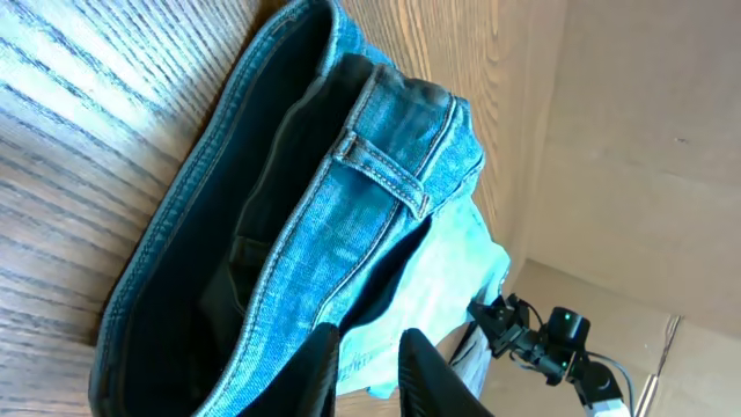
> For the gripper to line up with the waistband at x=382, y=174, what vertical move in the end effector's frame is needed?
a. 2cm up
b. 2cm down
a.
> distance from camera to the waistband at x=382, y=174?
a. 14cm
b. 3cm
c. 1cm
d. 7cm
a.
